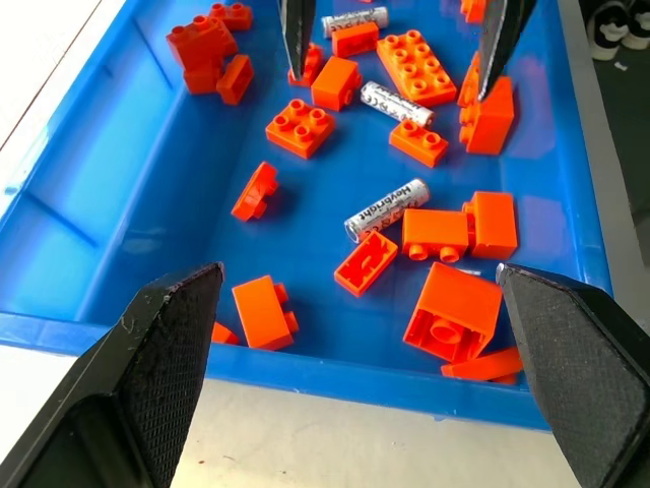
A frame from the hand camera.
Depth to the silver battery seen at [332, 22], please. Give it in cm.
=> 26.5cm
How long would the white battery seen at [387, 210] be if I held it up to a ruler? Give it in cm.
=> 4.6cm
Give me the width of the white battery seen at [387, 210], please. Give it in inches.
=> 0.5in
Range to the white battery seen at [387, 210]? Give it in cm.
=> 19.9cm
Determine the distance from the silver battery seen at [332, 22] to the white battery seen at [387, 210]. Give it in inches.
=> 5.9in
